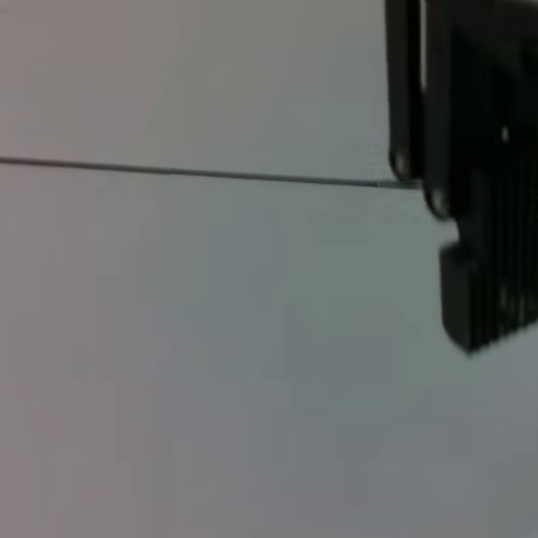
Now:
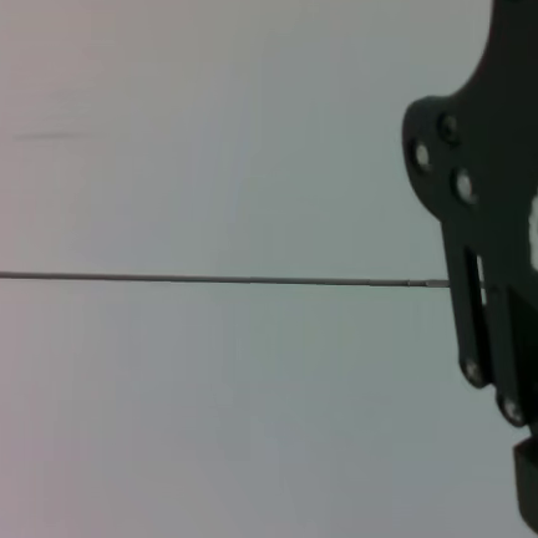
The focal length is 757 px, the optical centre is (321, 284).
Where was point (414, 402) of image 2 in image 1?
[361, 295]
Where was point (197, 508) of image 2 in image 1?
[137, 392]
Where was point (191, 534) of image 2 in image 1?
[130, 417]
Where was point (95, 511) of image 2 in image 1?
[31, 391]
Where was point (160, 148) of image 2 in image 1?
[103, 17]
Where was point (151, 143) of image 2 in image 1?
[94, 11]
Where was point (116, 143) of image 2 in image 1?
[56, 9]
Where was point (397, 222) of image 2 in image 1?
[353, 110]
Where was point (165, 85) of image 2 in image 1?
out of view
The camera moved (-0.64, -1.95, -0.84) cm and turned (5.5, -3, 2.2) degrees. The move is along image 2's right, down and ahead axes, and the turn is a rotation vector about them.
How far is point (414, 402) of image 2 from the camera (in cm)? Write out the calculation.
Same point in image 1: (361, 295)
Lens distortion: small
Without the rotation = (361, 295) rotated by (-5.5, 3, -2.2) degrees = (403, 366)
Shift in y = 366 - 402 = -36 px
Pixels from centre = 366 - 284 = 82 px
Depth = (focal length * move down - pixels from centre * move ahead) / shift = (757 * (-1.95) - 82 * (-0.84)) / (-36) = (-1476.15 - (-68.88)) / (-36) = -1407.27 / (-36) = 39.1 cm
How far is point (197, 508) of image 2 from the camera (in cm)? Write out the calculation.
Same point in image 1: (137, 392)
Lens distortion: small
Without the rotation = (137, 392) rotated by (-5.5, 3, -2.2) degrees = (181, 472)
Shift in y = 472 - 508 = -36 px
Pixels from centre = 472 - 284 = 188 px
Depth = (focal length * move down - pixels from centre * move ahead) / shift = (757 * (-1.95) - 188 * (-0.84)) / (-36) = (-1476.15 - (-157.92)) / (-36) = -1318.23 / (-36) = 36.6 cm
